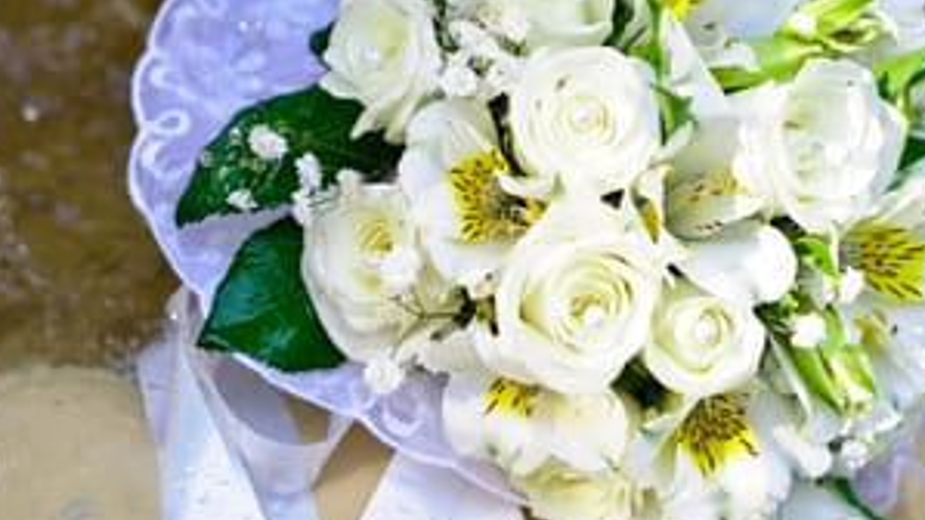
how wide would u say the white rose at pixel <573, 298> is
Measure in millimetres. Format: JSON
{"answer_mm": 51}
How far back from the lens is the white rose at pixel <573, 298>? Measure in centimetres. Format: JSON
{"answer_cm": 74.5}
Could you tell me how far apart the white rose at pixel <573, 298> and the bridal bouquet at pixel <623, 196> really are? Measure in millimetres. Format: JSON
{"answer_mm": 32}
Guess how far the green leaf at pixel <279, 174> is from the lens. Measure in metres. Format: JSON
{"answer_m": 0.797}
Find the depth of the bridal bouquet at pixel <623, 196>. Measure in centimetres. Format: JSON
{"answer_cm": 75.8}
